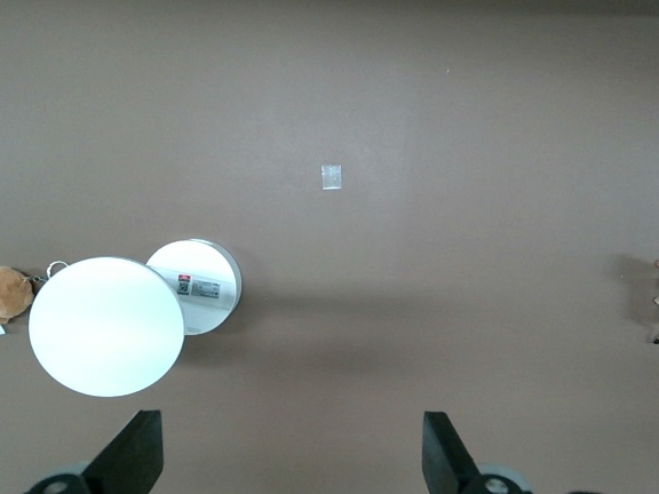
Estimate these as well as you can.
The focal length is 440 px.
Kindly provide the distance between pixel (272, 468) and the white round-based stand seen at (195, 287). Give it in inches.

~10.7 in

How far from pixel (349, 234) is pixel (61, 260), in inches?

~14.7 in

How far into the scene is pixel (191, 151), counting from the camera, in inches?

~21.9 in

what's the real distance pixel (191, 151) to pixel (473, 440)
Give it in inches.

~21.1 in

